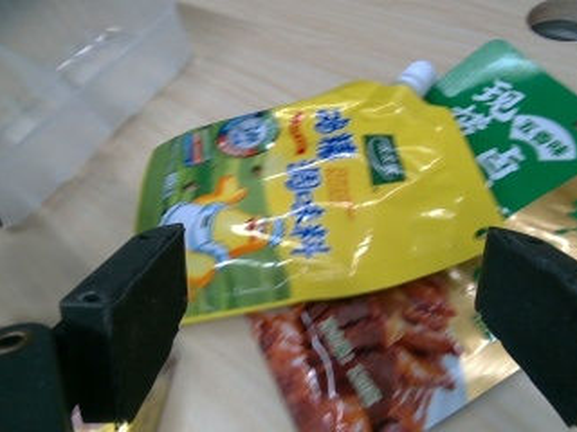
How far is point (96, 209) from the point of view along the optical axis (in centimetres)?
28.3

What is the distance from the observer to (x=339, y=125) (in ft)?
0.766

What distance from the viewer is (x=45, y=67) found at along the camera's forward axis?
371 mm

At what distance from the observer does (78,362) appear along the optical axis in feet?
0.211

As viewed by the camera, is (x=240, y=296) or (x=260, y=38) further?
(x=260, y=38)

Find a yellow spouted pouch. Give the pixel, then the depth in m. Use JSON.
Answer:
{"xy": [309, 189], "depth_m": 0.216}

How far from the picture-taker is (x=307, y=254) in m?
0.200

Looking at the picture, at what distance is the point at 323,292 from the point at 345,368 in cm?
3.6

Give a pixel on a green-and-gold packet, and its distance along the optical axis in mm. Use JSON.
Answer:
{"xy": [541, 135], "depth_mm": 217}

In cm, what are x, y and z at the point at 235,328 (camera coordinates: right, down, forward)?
(-2.9, 6.1, 21.2)

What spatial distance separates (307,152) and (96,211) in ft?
0.532

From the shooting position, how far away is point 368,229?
200 mm

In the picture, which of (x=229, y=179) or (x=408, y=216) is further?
(x=229, y=179)

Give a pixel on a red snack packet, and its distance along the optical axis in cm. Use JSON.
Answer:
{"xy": [352, 359], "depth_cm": 18.0}

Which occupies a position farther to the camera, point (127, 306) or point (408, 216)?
point (408, 216)

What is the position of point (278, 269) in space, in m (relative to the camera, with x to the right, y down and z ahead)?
(-0.005, 0.027, 0.200)

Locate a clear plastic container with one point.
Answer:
(47, 81)

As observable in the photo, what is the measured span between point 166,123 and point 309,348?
21.5 centimetres

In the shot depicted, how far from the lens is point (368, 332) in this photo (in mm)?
184

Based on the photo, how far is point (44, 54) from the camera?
36.7cm

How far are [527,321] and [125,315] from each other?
0.077 metres
